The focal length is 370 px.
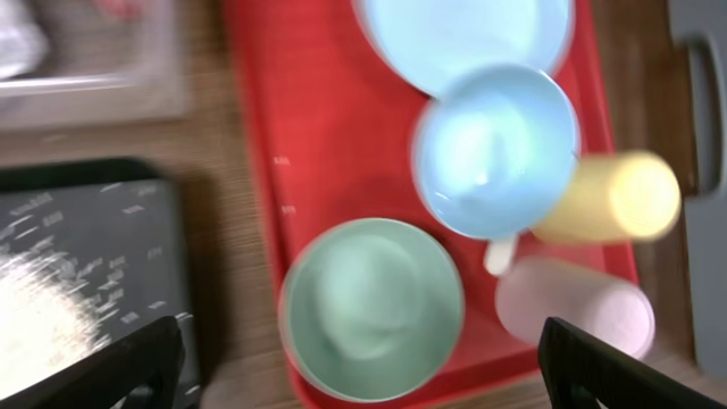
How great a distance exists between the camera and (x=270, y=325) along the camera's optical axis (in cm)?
27.4

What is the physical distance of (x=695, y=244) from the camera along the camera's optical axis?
340 millimetres

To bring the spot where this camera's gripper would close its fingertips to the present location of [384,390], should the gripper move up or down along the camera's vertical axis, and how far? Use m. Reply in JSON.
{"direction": "down", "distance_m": 0.091}

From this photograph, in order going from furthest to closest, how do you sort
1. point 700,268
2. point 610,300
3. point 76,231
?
1. point 700,268
2. point 76,231
3. point 610,300

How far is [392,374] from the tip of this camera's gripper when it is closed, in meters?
0.19

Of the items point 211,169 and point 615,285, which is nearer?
point 615,285

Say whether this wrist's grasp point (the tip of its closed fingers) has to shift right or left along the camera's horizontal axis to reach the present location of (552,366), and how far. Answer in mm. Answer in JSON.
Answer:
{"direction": "right", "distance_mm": 47}

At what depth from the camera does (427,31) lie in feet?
0.98

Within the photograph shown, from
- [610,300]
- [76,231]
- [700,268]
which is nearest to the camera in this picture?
[610,300]

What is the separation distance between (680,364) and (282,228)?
0.39 metres

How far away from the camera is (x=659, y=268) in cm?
34.1

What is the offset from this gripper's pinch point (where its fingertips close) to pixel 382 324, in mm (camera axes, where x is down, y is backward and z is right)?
(57, -188, 15)

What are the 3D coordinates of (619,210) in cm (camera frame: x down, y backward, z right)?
(0.3, -23.6, 16.5)

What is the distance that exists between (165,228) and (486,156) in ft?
0.81

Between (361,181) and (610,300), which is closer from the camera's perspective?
(610,300)

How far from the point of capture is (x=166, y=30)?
0.875 ft

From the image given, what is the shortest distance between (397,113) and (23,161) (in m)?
0.27

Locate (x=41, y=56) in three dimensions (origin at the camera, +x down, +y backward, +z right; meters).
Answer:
(-0.102, -0.249, -0.220)

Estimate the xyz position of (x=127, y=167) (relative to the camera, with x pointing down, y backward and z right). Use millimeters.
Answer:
(-27, -259, -167)

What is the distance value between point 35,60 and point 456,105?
0.29 metres

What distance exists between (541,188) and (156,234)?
27.9 cm

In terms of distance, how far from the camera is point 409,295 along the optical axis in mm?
283

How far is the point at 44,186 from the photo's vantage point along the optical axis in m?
0.24

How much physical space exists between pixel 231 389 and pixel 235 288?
7.3cm

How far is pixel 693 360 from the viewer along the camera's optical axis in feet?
1.13

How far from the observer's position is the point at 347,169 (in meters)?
0.29

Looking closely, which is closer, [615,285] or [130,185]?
[615,285]
